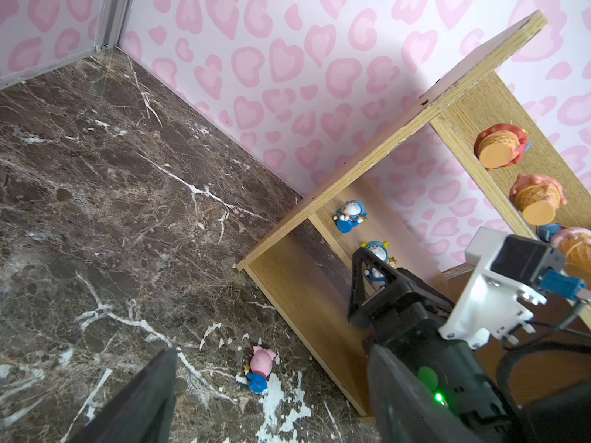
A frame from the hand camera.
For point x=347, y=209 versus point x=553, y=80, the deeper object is point x=553, y=80.
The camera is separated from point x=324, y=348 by 420 mm.
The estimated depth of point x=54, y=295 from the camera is 229 mm.
